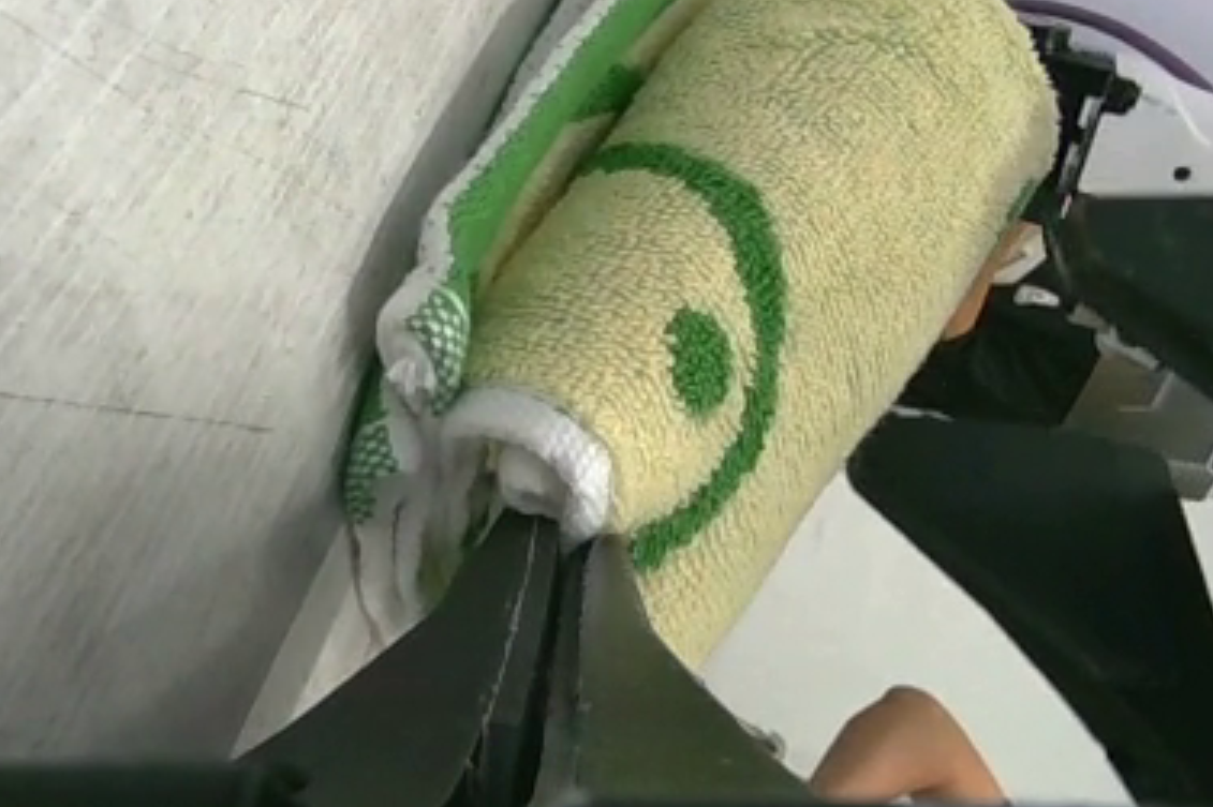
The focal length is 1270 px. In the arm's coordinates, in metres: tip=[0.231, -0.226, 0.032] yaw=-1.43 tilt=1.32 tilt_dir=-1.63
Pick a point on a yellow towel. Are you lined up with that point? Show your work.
Yellow towel: at (760, 249)
Spot straight below the gripper: (559, 545)
Error right in the image ≈ 0.039 m
Error up in the image ≈ 0.012 m
Image right, in the arm's axes = (cos(yaw), sin(yaw)) = (cos(-1.43), sin(-1.43)) = (0.140, -0.990)
Image up, in the arm's axes = (-sin(yaw), cos(yaw)) = (0.990, 0.140)
Move = error right · image right + error up · image up = 0.039 · (0.140, -0.990) + 0.012 · (0.990, 0.140) = (0.017, -0.037) m
Target = tip + move = (0.231, -0.226) + (0.017, -0.037) = (0.248, -0.263) m
Distance to move = √(0.017² + (-0.037)²) = 0.041 m
Lined up (within 0.02 m)? 0.041 ≥ 0.02, so no
